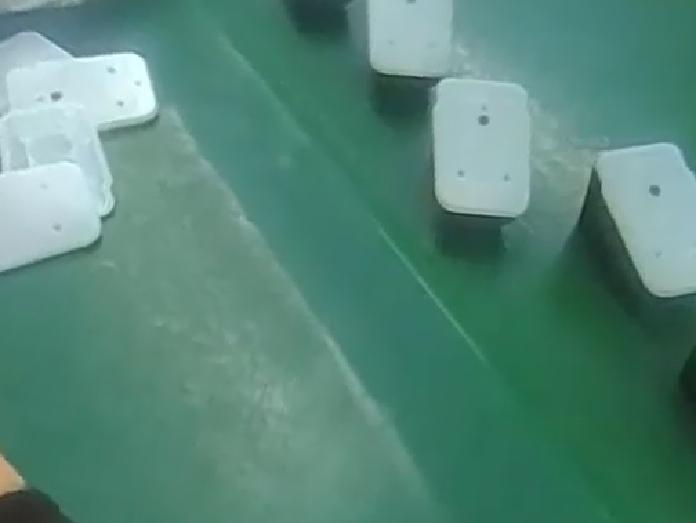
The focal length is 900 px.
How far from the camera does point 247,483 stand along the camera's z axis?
319mm

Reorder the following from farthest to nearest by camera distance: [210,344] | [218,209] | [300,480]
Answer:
[218,209] → [210,344] → [300,480]

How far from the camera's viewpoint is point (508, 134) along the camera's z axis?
0.404 m

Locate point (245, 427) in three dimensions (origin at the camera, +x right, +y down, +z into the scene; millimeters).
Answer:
(-38, 62, 335)

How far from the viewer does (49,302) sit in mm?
363

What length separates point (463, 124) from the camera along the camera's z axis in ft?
1.343

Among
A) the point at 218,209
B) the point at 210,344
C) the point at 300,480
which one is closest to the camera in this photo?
the point at 300,480

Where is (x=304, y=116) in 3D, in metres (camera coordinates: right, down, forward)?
(-0.023, -0.074, 0.464)

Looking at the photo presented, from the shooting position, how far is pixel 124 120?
0.426 metres

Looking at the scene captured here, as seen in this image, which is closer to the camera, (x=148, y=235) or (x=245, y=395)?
(x=245, y=395)

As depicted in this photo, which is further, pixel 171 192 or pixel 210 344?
pixel 171 192

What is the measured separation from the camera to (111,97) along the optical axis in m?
0.429

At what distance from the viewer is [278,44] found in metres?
0.492

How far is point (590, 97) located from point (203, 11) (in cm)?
53.8

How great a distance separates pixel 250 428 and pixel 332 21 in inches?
9.78

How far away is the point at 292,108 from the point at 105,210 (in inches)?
4.79

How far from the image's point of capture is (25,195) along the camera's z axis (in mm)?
379

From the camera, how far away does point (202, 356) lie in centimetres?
35.2

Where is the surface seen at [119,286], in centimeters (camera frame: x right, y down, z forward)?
(-9.5, 1.0, 37.2)

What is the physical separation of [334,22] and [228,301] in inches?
7.58

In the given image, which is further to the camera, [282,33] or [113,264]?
[282,33]

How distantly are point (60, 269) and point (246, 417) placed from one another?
0.105m
